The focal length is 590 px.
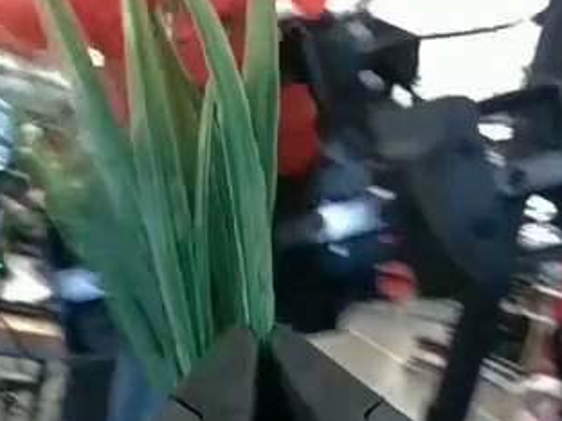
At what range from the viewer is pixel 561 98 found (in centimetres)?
21.0

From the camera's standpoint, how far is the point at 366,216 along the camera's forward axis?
200mm

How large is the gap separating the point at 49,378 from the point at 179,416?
260.2 centimetres

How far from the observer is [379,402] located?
7.4 cm

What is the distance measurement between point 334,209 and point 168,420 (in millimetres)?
140

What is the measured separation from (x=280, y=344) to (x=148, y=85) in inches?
2.62

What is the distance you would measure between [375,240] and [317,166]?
0.032 metres

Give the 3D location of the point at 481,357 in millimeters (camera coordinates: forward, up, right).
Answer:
(596, -146, 197)

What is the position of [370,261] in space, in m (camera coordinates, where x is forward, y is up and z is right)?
(0.202, -0.018, 0.030)

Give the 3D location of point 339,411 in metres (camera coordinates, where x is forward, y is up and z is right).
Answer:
(0.071, -0.025, 0.007)

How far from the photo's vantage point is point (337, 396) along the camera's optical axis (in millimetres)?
75

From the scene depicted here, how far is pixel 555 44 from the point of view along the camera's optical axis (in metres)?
0.594

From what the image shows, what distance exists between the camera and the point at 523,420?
8.717ft

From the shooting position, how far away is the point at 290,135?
0.211 m

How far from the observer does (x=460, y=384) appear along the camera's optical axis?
59.8 centimetres

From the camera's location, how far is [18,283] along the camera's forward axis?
63.93 inches
